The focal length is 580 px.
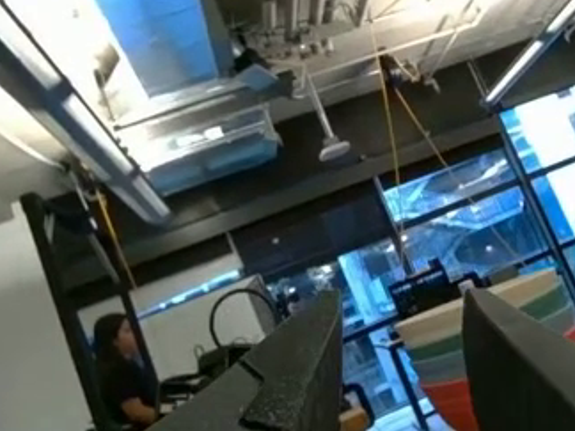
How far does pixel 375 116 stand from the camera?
16.666 feet

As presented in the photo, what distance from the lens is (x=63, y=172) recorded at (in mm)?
4416

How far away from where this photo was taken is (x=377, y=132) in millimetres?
5038

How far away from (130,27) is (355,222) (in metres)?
2.334

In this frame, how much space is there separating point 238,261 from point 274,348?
479.0 centimetres

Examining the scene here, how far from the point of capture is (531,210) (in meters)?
4.683

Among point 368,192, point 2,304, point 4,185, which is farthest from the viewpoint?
point 368,192

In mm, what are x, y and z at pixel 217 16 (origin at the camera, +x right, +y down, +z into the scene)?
(-419, -1222, 3660)

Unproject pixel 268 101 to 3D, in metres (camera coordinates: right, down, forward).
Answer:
(-0.130, -0.882, 4.574)

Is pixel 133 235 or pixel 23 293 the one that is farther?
pixel 133 235

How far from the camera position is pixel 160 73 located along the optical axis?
389.0cm

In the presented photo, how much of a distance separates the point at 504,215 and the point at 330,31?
6.899 feet

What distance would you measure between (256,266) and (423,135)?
1.830 meters

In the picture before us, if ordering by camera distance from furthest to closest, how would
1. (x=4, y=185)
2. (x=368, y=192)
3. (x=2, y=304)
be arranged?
(x=368, y=192) → (x=4, y=185) → (x=2, y=304)

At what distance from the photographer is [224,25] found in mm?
3797

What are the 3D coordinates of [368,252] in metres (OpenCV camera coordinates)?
(0.679, 0.311, 4.758)

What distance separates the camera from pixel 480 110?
4.964 metres

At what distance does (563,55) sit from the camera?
195.40 inches

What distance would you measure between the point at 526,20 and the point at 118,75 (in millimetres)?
3291

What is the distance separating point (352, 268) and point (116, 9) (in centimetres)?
259.0

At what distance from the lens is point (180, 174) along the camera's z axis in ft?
15.734

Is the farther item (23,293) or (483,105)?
(483,105)

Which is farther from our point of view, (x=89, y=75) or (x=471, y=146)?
(x=471, y=146)
